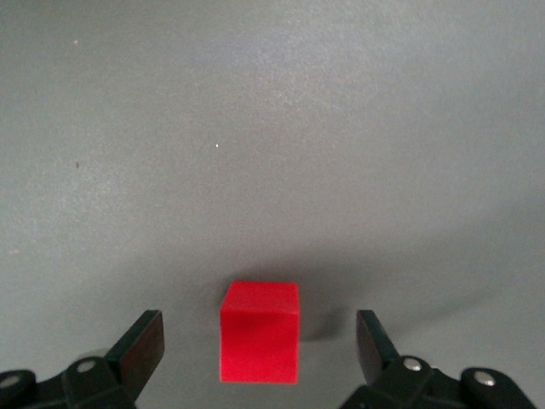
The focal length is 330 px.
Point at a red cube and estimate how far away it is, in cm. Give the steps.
Location: (258, 311)
Opposite edges: (257, 381), (260, 282)
Apparent size = √((260 − 257)² + (381 − 282)²) = 99 px
Actual size ≈ 4.6 cm
Distance = focal length × actual size ÷ apparent size = 330 × 4.6 ÷ 99 = 15.3 cm
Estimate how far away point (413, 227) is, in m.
0.171
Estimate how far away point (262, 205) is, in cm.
17.1
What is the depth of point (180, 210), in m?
0.172
